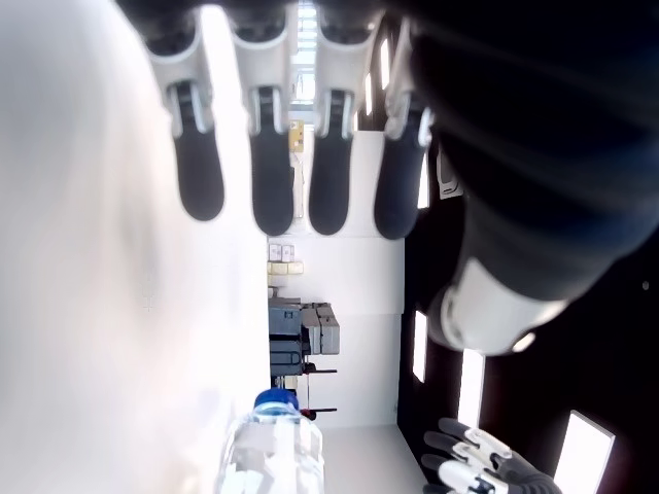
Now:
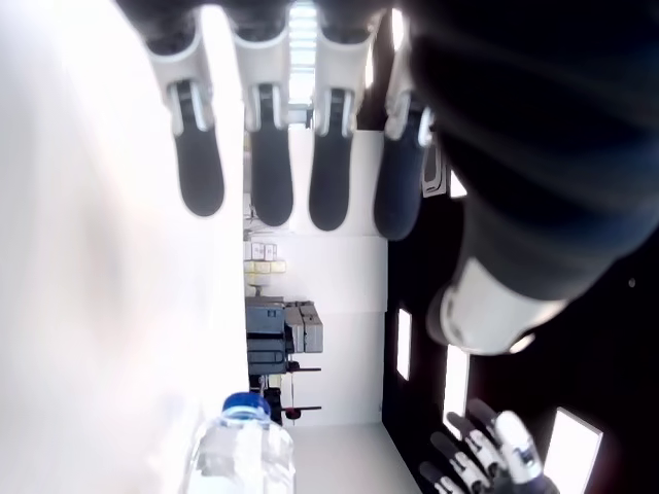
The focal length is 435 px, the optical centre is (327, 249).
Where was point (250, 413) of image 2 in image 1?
[282, 408]
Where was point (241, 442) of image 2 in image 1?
[273, 436]
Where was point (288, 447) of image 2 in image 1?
[318, 440]
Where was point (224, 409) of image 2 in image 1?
[256, 405]
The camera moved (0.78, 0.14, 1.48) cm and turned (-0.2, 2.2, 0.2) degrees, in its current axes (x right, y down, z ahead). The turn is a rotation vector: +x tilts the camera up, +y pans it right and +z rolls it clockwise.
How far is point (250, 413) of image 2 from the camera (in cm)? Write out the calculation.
Match in image 1: (282, 408)
Lens distortion: too large to triangulate
Estimated depth: about 24.1 cm
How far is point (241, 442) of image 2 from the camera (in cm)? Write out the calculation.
Match in image 1: (273, 436)
Lens distortion: too large to triangulate
Estimated depth: about 20.3 cm
